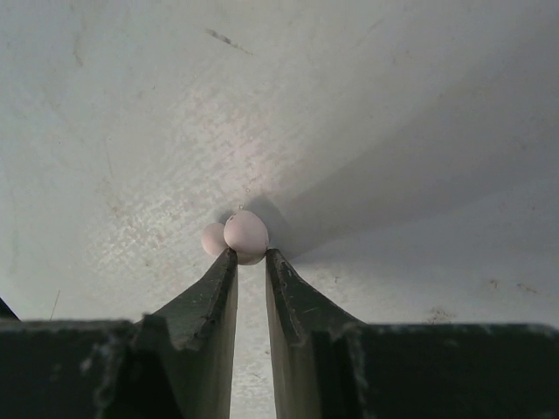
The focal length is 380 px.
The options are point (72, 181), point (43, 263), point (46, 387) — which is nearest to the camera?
point (46, 387)

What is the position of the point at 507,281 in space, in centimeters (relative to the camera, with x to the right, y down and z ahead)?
(7.2, 2.3, 12.3)

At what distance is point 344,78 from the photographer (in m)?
0.113

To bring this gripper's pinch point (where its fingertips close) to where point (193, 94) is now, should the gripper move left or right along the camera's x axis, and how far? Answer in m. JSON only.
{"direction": "left", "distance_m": 0.019}

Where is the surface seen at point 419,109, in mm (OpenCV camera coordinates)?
(40, -28, 110)

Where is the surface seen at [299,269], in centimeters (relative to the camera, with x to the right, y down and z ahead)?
(0.7, 2.4, 15.0)

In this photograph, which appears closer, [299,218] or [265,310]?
[299,218]

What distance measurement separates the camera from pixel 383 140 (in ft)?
0.384

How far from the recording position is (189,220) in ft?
0.523

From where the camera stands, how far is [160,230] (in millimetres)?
169

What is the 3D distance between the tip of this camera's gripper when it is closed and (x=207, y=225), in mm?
23

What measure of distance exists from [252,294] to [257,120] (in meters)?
0.077

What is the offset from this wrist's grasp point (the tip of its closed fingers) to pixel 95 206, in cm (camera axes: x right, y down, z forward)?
(-7.8, -2.0, 2.8)

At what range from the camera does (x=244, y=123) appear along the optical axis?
0.428 ft

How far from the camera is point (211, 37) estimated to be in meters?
0.121

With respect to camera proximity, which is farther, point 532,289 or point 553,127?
point 532,289

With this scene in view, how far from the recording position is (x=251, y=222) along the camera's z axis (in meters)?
0.144

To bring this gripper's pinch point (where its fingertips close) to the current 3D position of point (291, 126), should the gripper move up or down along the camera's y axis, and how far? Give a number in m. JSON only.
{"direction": "up", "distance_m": 0.046}

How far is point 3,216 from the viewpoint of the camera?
8.29 inches

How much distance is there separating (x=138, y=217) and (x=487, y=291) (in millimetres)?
142

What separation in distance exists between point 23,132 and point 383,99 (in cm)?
16.6

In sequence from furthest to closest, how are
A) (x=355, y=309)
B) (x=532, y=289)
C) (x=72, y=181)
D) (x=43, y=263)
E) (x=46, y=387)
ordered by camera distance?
1. (x=43, y=263)
2. (x=72, y=181)
3. (x=355, y=309)
4. (x=532, y=289)
5. (x=46, y=387)

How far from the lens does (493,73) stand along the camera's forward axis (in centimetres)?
10.0

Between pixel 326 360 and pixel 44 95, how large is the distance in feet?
0.565

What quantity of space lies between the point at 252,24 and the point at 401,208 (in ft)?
0.244

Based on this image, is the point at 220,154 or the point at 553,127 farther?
the point at 220,154
